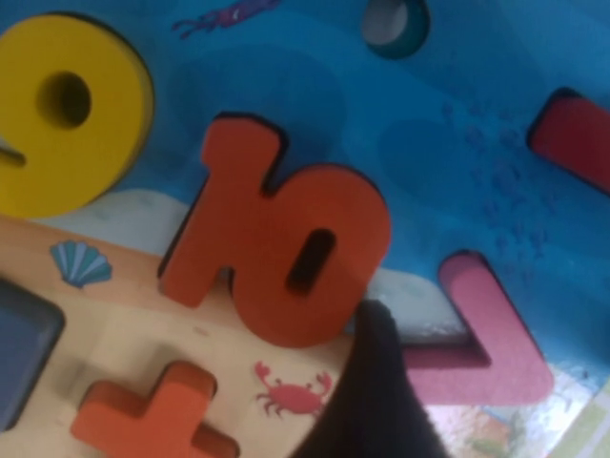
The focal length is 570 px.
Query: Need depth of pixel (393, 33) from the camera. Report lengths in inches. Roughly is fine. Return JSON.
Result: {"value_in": 4}
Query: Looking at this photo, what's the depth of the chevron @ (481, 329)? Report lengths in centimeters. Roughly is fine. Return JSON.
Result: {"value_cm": 12}
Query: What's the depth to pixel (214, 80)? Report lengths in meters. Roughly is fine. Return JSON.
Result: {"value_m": 0.11}
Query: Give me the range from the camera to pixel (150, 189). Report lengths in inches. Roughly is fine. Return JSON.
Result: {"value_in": 4}
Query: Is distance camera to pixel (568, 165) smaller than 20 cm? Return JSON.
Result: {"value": true}
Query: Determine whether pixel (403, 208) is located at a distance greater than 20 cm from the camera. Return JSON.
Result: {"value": false}
